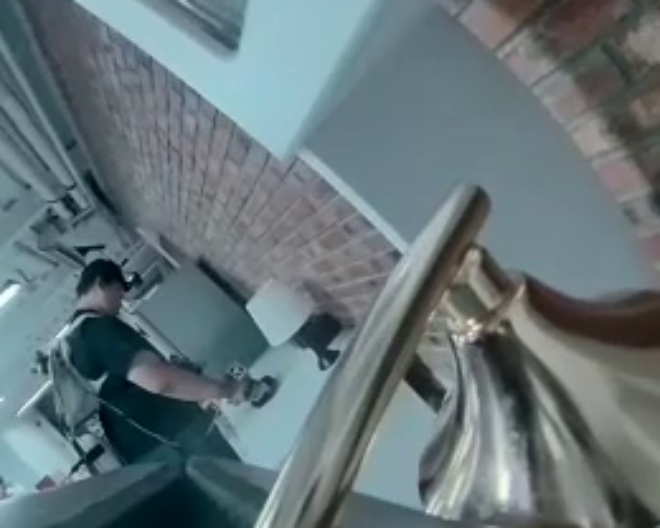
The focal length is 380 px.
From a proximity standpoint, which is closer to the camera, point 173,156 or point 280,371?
point 173,156

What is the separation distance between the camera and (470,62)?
1.232 ft

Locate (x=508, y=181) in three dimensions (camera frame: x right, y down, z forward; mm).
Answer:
(166, -73, 362)

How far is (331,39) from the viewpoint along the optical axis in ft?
0.631

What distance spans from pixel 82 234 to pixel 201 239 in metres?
1.905

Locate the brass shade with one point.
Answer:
(577,404)

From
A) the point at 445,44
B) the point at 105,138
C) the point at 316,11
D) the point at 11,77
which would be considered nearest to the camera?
the point at 316,11

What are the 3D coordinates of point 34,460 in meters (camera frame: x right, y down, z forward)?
(-2.756, 2.035, 2.745)

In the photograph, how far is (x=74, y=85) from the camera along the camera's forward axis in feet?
4.472

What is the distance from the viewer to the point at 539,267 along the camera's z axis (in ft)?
1.179

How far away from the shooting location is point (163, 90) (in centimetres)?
99.4

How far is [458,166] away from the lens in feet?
1.117

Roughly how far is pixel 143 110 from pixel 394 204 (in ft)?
3.985

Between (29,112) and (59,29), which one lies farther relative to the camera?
(29,112)

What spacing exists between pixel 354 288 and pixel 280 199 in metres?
0.382

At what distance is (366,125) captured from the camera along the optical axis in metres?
0.312

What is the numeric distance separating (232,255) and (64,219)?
1.878m

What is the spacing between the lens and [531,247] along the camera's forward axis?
1.180 ft
